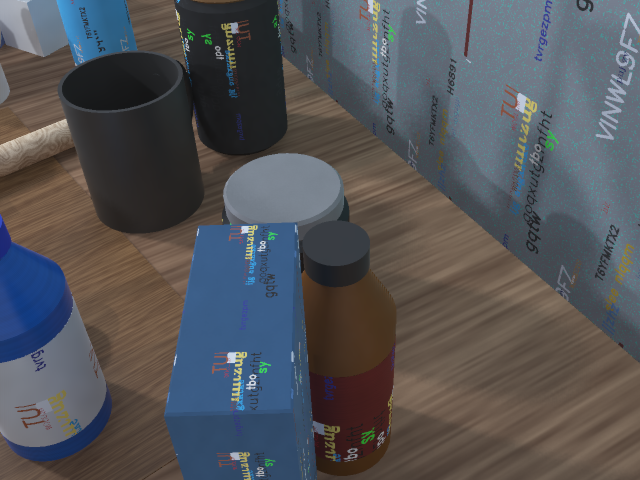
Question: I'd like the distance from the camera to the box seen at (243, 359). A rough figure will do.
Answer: Roughly 225 millimeters.

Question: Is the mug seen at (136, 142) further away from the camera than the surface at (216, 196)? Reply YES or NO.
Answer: NO.

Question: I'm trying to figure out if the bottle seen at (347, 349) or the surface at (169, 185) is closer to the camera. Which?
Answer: The bottle seen at (347, 349).

